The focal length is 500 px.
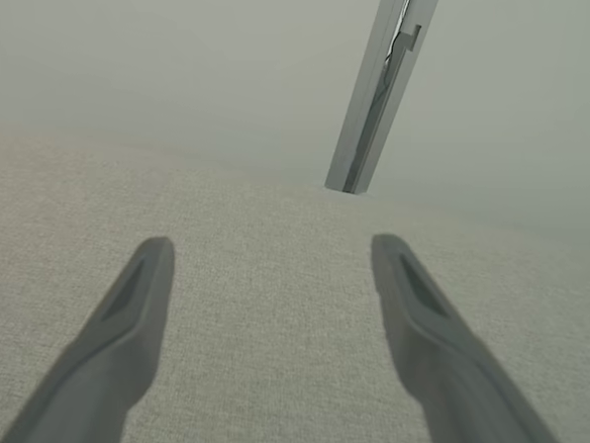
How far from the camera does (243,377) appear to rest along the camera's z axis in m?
0.239

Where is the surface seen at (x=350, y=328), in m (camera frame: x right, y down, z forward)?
(0.032, 0.062, 0.288)

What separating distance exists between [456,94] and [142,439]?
2.160 feet

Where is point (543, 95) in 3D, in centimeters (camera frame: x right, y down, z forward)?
(35.7, -18.1, 71.7)

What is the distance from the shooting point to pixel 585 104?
0.720m

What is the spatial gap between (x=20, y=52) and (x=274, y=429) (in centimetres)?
70.0

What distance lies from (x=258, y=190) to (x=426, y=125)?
40.8cm

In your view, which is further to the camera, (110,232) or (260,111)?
(260,111)

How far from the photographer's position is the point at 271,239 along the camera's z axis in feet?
1.165

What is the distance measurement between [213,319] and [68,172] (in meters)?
0.194

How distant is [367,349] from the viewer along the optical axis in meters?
0.277

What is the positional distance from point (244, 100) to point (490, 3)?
14.13 inches

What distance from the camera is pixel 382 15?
0.667 meters

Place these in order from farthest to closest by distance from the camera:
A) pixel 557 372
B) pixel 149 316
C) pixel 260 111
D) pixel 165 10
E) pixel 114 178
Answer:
pixel 260 111
pixel 165 10
pixel 114 178
pixel 557 372
pixel 149 316

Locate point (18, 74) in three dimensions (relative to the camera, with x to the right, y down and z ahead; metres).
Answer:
(-0.407, -0.217, 0.711)

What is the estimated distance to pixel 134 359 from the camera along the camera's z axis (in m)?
0.079

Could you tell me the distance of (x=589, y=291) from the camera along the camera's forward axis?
40.4cm

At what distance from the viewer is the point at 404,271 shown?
92mm

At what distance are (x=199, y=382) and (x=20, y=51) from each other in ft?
2.178

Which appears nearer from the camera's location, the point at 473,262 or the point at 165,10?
the point at 473,262

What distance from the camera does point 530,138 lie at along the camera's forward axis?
2.456 feet

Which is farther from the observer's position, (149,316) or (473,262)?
(473,262)

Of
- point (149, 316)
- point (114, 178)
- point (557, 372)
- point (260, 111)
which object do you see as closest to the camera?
point (149, 316)
